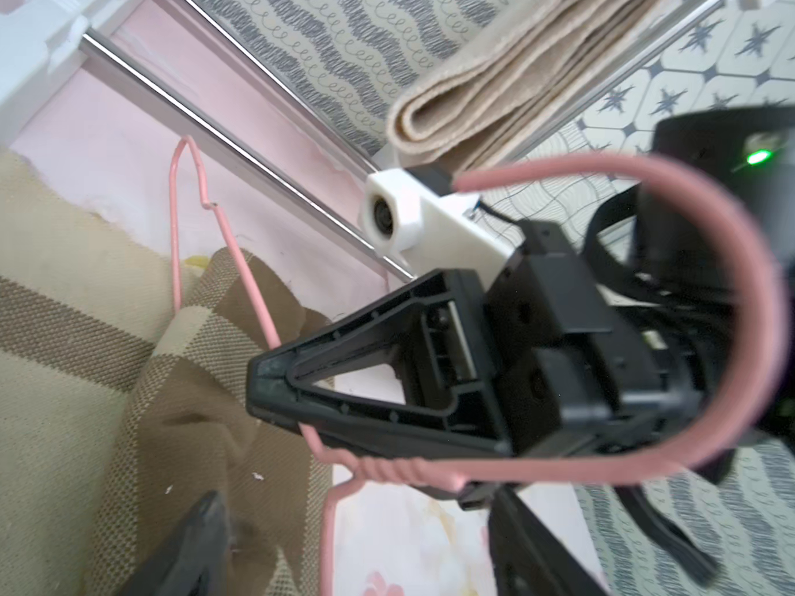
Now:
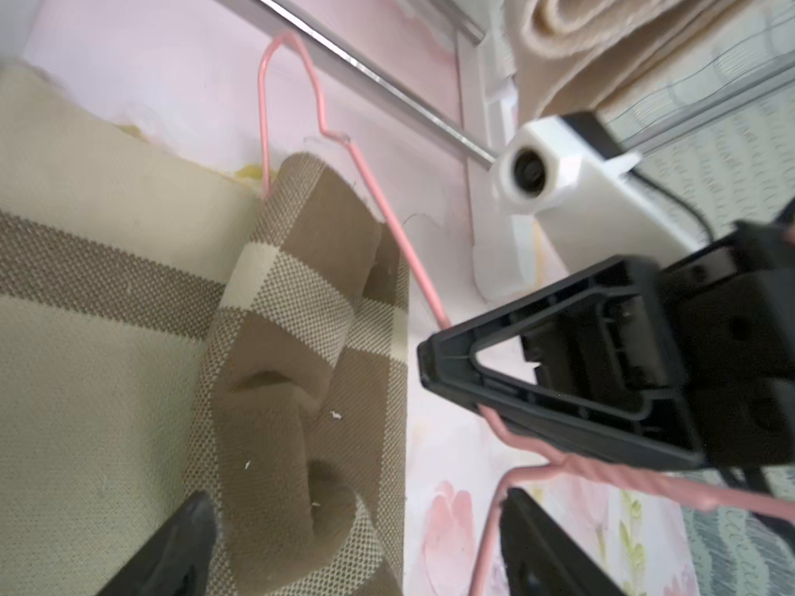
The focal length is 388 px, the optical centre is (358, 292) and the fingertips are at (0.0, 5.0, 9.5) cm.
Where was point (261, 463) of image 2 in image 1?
[183, 488]
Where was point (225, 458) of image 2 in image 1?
[146, 486]
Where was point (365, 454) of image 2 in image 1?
[288, 518]
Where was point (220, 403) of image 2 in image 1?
[147, 432]
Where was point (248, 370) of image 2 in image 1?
[176, 409]
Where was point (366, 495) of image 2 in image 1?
[288, 555]
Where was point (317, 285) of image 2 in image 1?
[250, 346]
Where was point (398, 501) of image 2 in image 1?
[324, 574]
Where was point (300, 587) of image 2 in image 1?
out of view
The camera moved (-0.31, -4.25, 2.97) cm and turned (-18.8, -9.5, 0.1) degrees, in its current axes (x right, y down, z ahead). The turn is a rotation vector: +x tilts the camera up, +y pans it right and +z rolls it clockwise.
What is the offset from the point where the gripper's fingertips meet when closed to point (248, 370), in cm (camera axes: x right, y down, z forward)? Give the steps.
Match in image 1: (176, 409)
Lens distortion: small
Without the rotation = (176, 409) rotated by (18.8, 9.5, -0.1) degrees = (255, 275)
Disparity in y = 275 - 370 = -95 px
Pixels from centre = 275 - 292 = -17 px
Depth = (focal length × move down - pixels from centre × move ahead) / disparity = (388 × (-4.25) - (-17) × 2.97) / (-95) = (-1649 - (-50.49)) / (-95) = -1598.51 / (-95) = 16.8 cm
Right of the camera ≈ -4.8 cm
Down from the camera ≈ 3.1 cm
Offset = (right, down, depth) - fingertips = (-4.8, 3.1, 16.8) - (0.0, 5.0, 9.5) = (-4.8, -1.9, 7.3) cm
Would closing now pinch that exact spot? no
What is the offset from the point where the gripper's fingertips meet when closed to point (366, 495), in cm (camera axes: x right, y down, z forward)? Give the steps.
Match in image 1: (288, 555)
Lens distortion: small
Without the rotation = (288, 555) rotated by (18.8, 9.5, -0.1) degrees = (359, 396)
Disparity in y = 396 - 495 = -99 px
Pixels from centre = 396 - 292 = 104 px
Depth = (focal length × move down - pixels from centre × move ahead) / disparity = (388 × (-4.25) - 104 × 2.97) / (-99) = (-1649 - 308.88) / (-99) = -1957.88 / (-99) = 19.8 cm
Right of the camera ≈ 0.4 cm
Down from the camera ≈ 9.7 cm
Offset = (right, down, depth) - fingertips = (0.4, 9.7, 19.8) - (0.0, 5.0, 9.5) = (0.4, 4.7, 10.3) cm
Would closing now pinch that exact spot? no
